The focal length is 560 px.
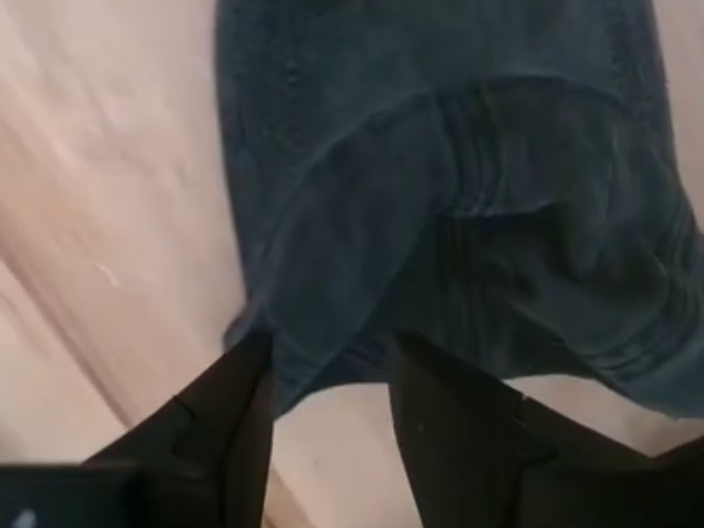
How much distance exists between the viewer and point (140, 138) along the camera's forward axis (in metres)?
0.209

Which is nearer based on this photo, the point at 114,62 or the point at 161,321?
the point at 114,62

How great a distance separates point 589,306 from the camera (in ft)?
0.735

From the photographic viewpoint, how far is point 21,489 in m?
0.033

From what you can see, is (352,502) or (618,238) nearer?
(618,238)

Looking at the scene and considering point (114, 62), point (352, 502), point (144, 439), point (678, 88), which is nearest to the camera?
point (144, 439)

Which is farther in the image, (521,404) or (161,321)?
(161,321)

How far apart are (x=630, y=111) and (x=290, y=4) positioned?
13.3cm

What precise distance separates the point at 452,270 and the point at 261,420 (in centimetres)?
14.9

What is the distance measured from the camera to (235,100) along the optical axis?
20.8 cm

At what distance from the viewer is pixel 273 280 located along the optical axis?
0.719 feet

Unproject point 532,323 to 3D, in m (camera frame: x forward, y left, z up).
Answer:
(0.225, -0.069, -0.023)

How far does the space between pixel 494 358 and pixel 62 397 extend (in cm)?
18.4

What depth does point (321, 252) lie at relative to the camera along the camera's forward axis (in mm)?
218

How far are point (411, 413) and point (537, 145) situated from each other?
15.1 cm

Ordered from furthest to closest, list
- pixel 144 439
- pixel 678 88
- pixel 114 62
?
pixel 678 88 > pixel 114 62 > pixel 144 439

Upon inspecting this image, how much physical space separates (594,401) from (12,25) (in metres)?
0.280

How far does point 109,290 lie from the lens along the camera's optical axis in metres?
0.222

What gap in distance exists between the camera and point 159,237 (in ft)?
0.718

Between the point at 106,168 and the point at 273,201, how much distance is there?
6.8 cm

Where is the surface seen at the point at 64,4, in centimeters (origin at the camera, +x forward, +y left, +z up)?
(19.4, 10.6, 9.7)

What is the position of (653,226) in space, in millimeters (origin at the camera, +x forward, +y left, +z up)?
(228, -114, 14)

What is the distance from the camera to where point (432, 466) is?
0.086m
